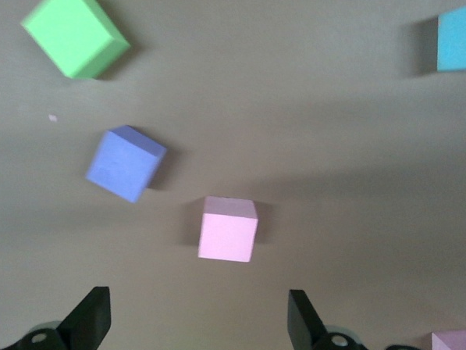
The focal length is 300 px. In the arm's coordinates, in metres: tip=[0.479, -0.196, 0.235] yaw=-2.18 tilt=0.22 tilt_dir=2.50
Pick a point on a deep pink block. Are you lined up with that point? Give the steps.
Deep pink block: at (229, 218)
Spot straight below the gripper: (211, 181)
Error right in the picture ≈ 0.021 m
Error up in the picture ≈ -0.025 m
Picture right, in the arm's axes = (cos(yaw), sin(yaw)) = (cos(-2.18), sin(-2.18)) = (-0.572, -0.820)
Picture up, in the arm's axes = (-sin(yaw), cos(yaw)) = (0.820, -0.572)
Move = error right * picture right + error up * picture up = 0.021 * (-0.572, -0.820) + (-0.025) * (0.820, -0.572) = (-0.033, -0.003) m
New position = tip + move = (0.479, -0.196) + (-0.033, -0.003) = (0.446, -0.199) m
Distance to move = sqrt((-0.033)^2 + (-0.003)^2) = 0.033 m
Lined up (within 0.02 m)? 0.033 >= 0.02, so no
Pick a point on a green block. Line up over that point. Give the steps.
Green block: at (72, 30)
Spot straight below the gripper: (211, 181)
Error right in the picture ≈ -0.125 m
Error up in the picture ≈ 0.171 m
Picture right, in the arm's axes = (cos(yaw), sin(yaw)) = (cos(-2.18), sin(-2.18)) = (-0.572, -0.820)
Picture up, in the arm's axes = (-sin(yaw), cos(yaw)) = (0.820, -0.572)
Move = error right * picture right + error up * picture up = -0.125 * (-0.572, -0.820) + 0.171 * (0.820, -0.572) = (0.212, 0.005) m
New position = tip + move = (0.479, -0.196) + (0.212, 0.005) = (0.691, -0.191) m
Distance to move = sqrt(0.212^2 + 0.005^2) = 0.212 m
Lined up before moving (within 0.02 m)? 0.212 >= 0.02, so no
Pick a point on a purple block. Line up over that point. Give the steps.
Purple block: at (126, 159)
Spot straight below the gripper: (211, 181)
Error right in the picture ≈ -0.088 m
Error up in the picture ≈ 0.044 m
Picture right, in the arm's axes = (cos(yaw), sin(yaw)) = (cos(-2.18), sin(-2.18)) = (-0.572, -0.820)
Picture up, in the arm's axes = (-sin(yaw), cos(yaw)) = (0.820, -0.572)
Move = error right * picture right + error up * picture up = -0.088 * (-0.572, -0.820) + 0.044 * (0.820, -0.572) = (0.086, 0.047) m
New position = tip + move = (0.479, -0.196) + (0.086, 0.047) = (0.565, -0.149) m
Distance to move = sqrt(0.086^2 + 0.047^2) = 0.098 m
Lined up before moving (within 0.02 m)? 0.098 >= 0.02, so no
